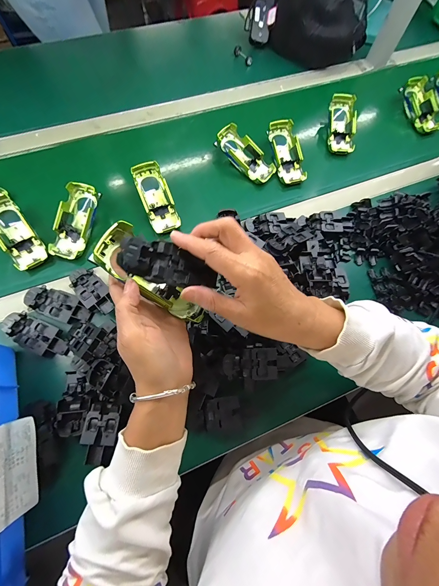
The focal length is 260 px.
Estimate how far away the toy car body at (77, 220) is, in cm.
45.4
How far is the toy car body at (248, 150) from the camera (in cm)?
52.3
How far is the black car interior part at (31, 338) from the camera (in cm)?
38.1
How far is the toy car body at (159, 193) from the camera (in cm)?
47.8
